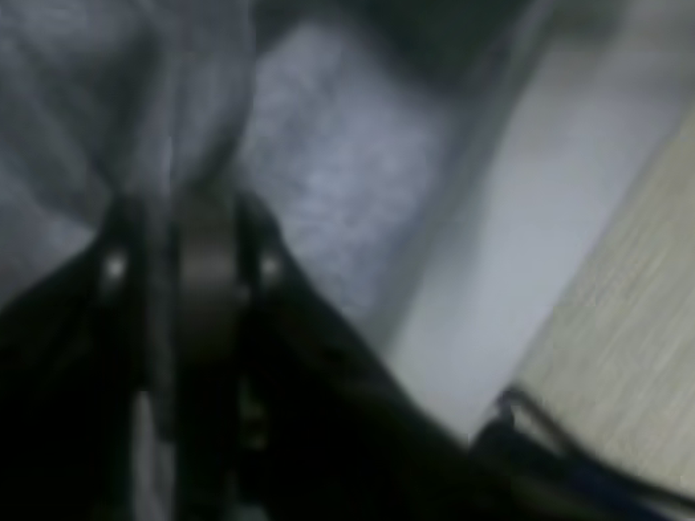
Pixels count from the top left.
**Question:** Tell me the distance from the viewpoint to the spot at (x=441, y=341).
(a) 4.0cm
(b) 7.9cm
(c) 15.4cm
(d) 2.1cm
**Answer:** c

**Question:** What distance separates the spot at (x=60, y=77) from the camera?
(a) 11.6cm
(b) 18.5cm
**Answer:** a

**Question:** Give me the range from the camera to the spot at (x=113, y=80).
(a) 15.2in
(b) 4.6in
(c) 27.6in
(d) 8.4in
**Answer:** b

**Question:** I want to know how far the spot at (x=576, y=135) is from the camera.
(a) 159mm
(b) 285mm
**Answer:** a

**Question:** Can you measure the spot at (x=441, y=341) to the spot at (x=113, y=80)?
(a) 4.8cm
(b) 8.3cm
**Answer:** b

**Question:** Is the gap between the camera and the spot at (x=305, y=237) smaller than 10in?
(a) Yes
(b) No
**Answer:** a

